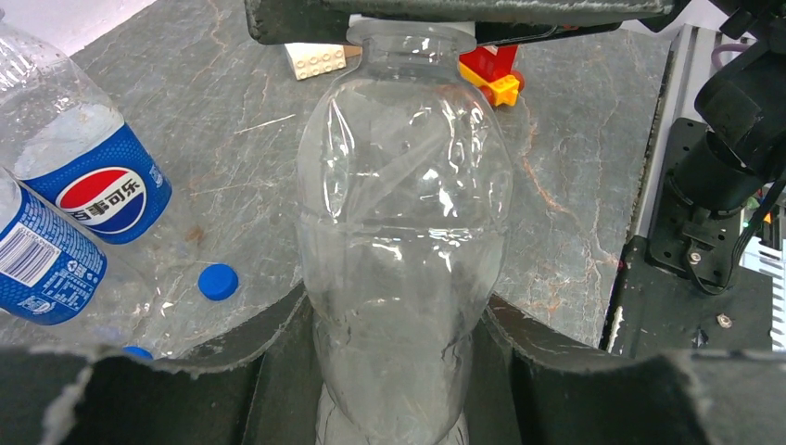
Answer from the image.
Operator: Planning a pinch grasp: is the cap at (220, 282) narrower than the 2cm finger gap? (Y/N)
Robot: N
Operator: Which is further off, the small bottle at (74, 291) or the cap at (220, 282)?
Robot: the cap
